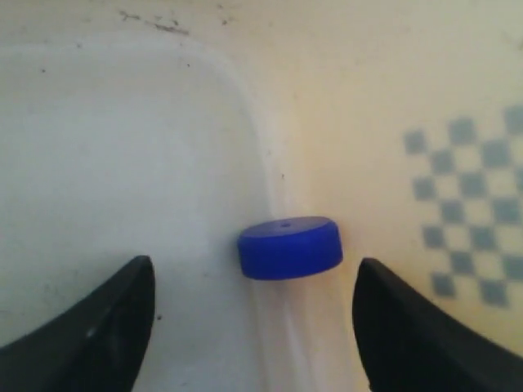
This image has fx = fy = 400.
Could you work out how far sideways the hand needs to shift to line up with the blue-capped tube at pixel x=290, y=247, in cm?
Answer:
1cm to the right
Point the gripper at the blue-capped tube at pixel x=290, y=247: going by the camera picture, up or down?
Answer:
up
